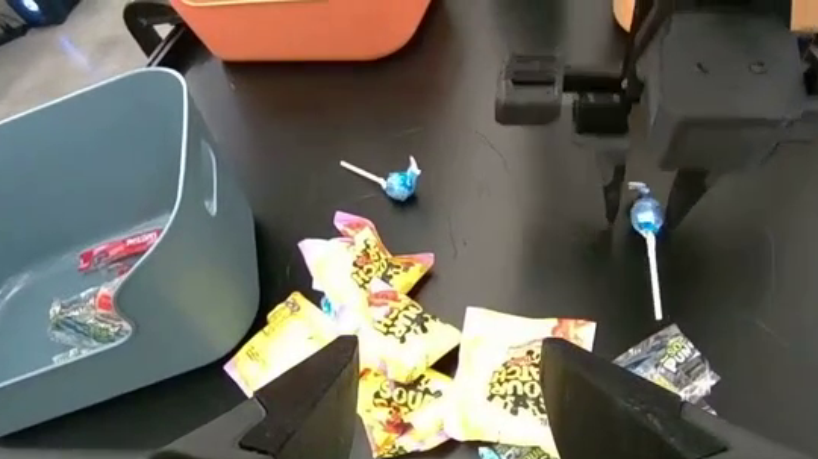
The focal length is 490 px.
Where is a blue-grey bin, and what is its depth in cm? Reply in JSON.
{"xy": [100, 167], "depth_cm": 37.6}
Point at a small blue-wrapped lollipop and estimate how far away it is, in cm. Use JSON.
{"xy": [399, 187], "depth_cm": 36.3}
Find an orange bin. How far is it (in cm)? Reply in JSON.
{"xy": [247, 29], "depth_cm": 47.3}
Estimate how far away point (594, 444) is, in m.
0.081
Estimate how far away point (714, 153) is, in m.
0.194
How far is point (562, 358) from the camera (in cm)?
9.3
